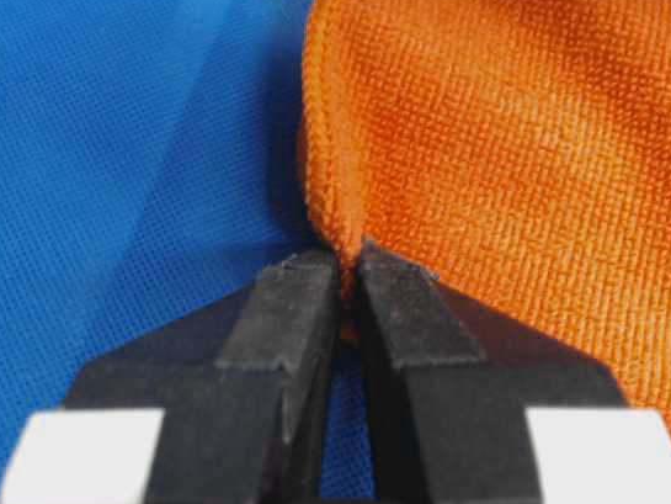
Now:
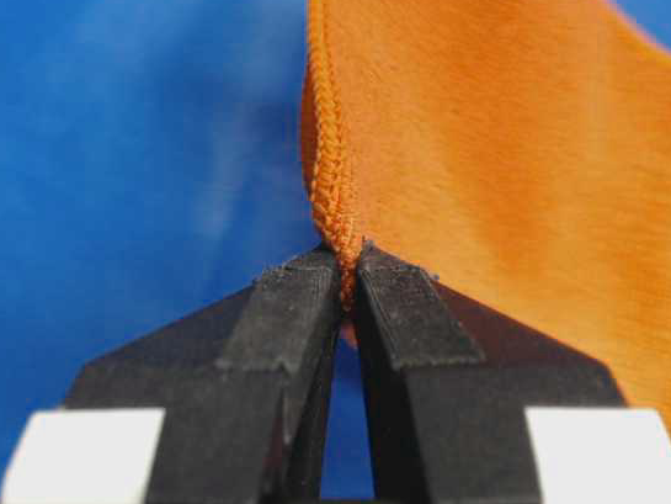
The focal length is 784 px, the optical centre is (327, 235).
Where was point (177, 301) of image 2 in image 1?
[127, 165]
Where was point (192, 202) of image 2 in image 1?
[158, 24]
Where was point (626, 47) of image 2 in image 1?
out of view
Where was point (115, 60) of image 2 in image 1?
out of view
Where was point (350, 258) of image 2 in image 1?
moved
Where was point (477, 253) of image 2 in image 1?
[592, 113]
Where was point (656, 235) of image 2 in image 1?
out of view
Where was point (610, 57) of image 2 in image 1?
out of view
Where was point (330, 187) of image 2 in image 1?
moved
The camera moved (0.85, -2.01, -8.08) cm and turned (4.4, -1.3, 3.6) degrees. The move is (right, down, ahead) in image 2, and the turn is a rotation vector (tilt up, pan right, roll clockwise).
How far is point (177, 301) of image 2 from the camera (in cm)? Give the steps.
Match in image 1: (127, 165)
Lens distortion: small
Without the rotation = (127, 165) rotated by (-4.4, 1.3, -3.6) degrees = (144, 238)
Shift in y = 238 - 301 = -63 px
Pixels from centre = 238 - 235 = 3 px
Depth = (focal length * move down - pixels from centre * move ahead) / shift = (784 * (-2.01) - 3 * (-8.08)) / (-63) = (-1575.84 - (-24.24)) / (-63) = -1551.6 / (-63) = 24.6 cm
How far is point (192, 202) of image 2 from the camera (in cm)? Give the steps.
Match in image 1: (158, 24)
Lens distortion: small
Without the rotation = (158, 24) rotated by (-4.4, 1.3, -3.6) degrees = (168, 98)
Shift in y = 98 - 202 = -104 px
Pixels from centre = 98 - 235 = -137 px
Depth = (focal length * move down - pixels from centre * move ahead) / shift = (784 * (-2.01) - (-137) * (-8.08)) / (-104) = (-1575.84 - 1106.96) / (-104) = -2682.8 / (-104) = 25.8 cm
